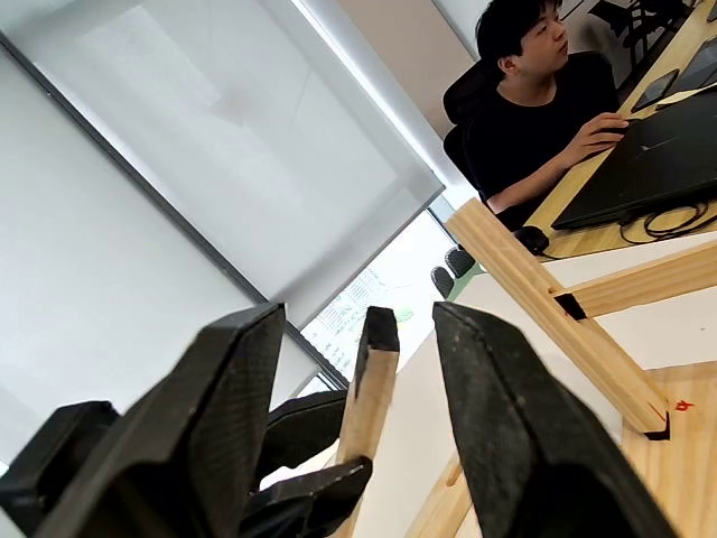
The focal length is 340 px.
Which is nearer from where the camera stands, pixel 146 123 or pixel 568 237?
pixel 568 237

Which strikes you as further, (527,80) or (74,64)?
(74,64)

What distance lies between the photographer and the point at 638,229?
0.481m

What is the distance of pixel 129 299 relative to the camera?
1.273 metres

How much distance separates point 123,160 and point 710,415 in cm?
169.0

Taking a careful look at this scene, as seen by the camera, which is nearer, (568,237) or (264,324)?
(264,324)

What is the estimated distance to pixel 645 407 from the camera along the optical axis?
0.242 m

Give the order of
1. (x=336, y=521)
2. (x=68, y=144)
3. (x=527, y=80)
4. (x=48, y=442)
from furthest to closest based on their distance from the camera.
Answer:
(x=68, y=144) → (x=527, y=80) → (x=336, y=521) → (x=48, y=442)

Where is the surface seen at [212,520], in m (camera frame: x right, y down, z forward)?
(-0.026, 0.041, 0.061)

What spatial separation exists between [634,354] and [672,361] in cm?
3.2

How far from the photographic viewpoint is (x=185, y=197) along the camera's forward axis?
4.626 ft

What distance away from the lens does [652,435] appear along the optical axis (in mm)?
243

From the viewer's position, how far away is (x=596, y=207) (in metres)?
0.563

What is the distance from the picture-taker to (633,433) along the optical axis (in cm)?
25.4

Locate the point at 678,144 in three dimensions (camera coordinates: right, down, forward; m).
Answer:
(0.505, -0.228, 0.531)

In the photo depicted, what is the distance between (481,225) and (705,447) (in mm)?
204

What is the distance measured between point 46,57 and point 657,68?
208.3 centimetres

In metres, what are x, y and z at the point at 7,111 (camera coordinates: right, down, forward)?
(-1.259, -0.638, 1.190)

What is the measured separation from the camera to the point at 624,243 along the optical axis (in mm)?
477

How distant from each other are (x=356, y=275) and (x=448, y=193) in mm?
662

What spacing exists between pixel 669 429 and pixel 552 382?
26.8 centimetres

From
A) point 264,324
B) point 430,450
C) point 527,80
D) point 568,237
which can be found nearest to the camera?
point 264,324

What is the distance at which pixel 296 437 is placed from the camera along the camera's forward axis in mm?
180
